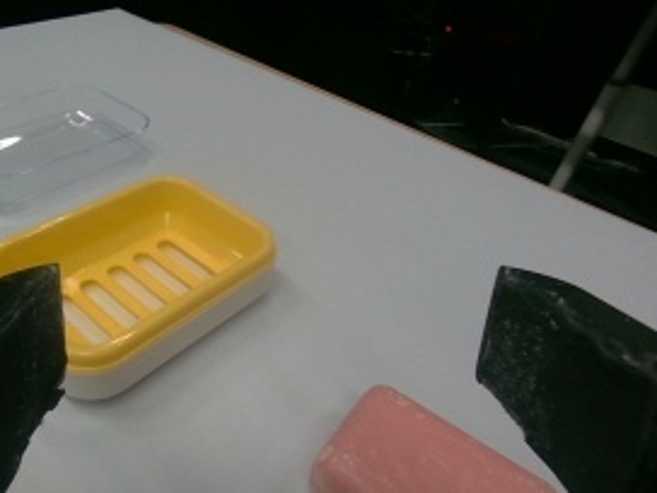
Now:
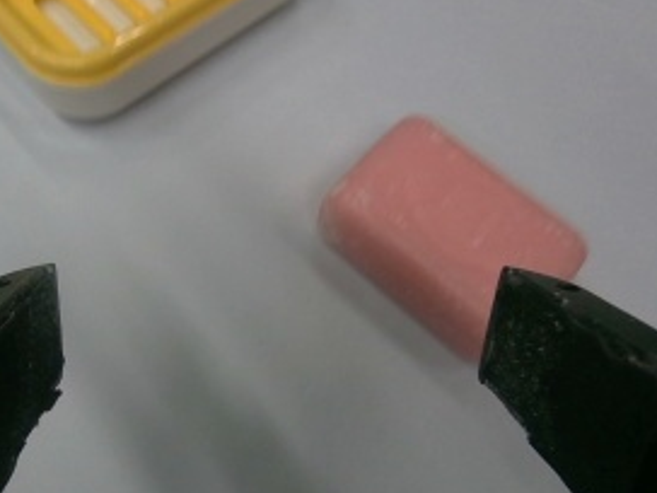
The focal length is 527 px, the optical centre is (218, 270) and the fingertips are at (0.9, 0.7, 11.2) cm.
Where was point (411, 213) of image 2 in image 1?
[395, 473]
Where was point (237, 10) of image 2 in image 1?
[222, 306]
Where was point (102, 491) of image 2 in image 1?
out of view
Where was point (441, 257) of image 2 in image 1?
out of view
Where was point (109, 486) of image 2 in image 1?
out of view
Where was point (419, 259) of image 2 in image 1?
out of view
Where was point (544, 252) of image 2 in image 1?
out of view
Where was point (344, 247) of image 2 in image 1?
out of view
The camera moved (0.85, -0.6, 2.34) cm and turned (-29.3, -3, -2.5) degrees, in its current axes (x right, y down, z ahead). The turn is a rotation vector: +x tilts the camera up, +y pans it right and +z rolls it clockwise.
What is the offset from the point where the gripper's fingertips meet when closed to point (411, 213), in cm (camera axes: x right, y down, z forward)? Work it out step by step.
Same point in image 1: (395, 473)
Lens distortion: small
Corrected for the turn = (395, 473) rotated by (29.3, 3, 2.5) degrees = (412, 203)
Parallax in y = 203 - 213 = -10 px
Pixels from centre = 203 - 270 = -67 px
Depth = (focal length * move down - pixels from centre * move ahead) / parallax = (527 * (-0.6) - (-67) * 2.34) / (-10) = (-316.2 - (-156.78)) / (-10) = -159.42 / (-10) = 15.9 cm
Right of the camera = (x - centre x) * depth / focal length = (411 - 218) * 15.9 / 527 = 5.8 cm
Down from the camera = (y - centre y) * depth / focal length = (213 - 270) * 15.9 / 527 = -1.7 cm
Offset = (right, down, depth) - fingertips = (5.8, -1.7, 15.9) - (0.9, 0.7, 11.2) = (4.9, -2.4, 4.7) cm
Between the fingers? no
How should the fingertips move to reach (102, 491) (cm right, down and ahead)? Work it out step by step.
Same point in image 1: out of view, so can't triangulate
Depth ~ 16.5 cm
Right of the camera = (x - centre x) * depth / focal length = (102 - 218) * 16.5 / 527 = -3.6 cm
Down from the camera = (y - centre y) * depth / focal length = (491 - 270) * 16.5 / 527 = 6.9 cm
Offset = (right, down, depth) - fingertips = (-3.6, 6.9, 16.5) - (0.9, 0.7, 11.2) = (-4.5, 6.2, 5.3) cm
Between the fingers? no
